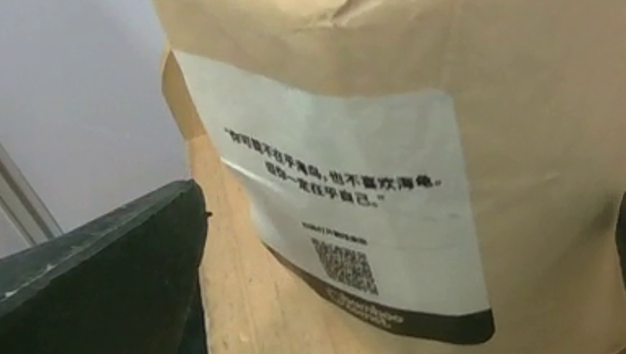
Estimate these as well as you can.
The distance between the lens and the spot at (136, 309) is 0.12 meters.
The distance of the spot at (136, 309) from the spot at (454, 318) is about 0.06 meters.
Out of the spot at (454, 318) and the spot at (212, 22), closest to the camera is the spot at (212, 22).
